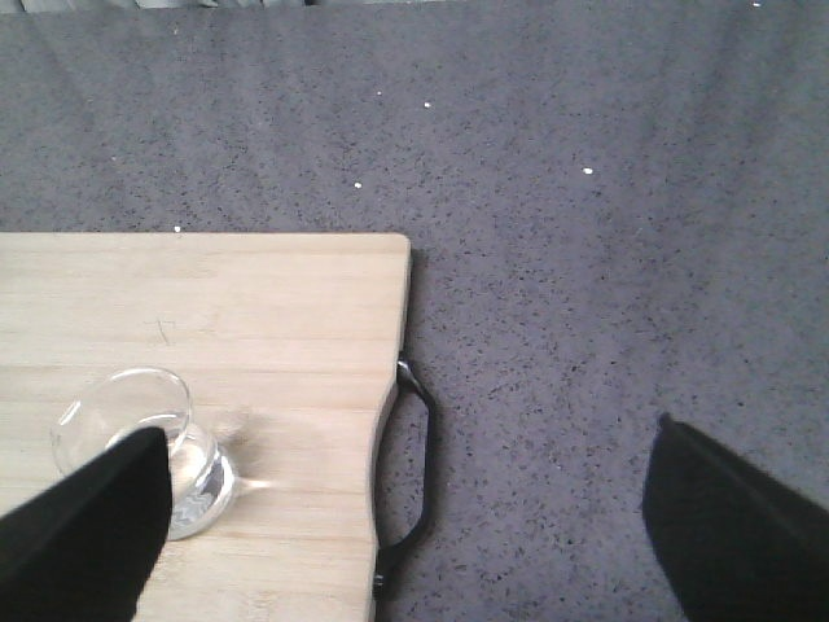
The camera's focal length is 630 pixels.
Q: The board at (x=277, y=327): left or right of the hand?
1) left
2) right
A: 1)
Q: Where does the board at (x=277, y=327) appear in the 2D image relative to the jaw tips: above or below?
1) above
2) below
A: 1)
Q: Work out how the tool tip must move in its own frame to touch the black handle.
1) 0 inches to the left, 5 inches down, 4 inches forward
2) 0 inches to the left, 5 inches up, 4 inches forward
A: 1)
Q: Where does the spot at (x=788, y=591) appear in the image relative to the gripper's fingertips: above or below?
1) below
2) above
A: 1)
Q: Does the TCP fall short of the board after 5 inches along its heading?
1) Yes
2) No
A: 1)
